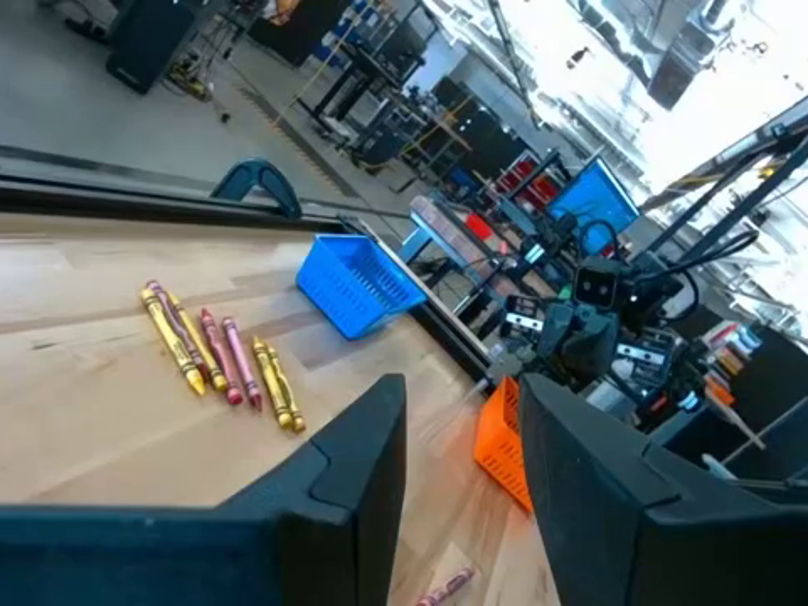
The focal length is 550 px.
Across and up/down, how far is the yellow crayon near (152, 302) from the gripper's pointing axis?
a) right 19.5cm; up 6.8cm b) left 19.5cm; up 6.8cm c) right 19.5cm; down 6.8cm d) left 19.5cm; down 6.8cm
d

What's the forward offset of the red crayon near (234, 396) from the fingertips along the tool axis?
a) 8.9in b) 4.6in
a

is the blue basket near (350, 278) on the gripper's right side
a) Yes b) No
b

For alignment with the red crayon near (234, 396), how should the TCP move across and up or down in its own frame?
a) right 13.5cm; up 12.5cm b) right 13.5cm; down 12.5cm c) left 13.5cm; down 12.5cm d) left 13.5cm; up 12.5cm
c

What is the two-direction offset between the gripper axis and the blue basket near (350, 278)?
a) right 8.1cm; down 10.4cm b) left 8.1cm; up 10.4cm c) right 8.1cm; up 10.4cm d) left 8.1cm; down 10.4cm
d

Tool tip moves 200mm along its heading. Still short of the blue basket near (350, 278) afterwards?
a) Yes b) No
a

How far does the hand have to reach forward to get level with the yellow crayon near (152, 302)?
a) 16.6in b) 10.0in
b

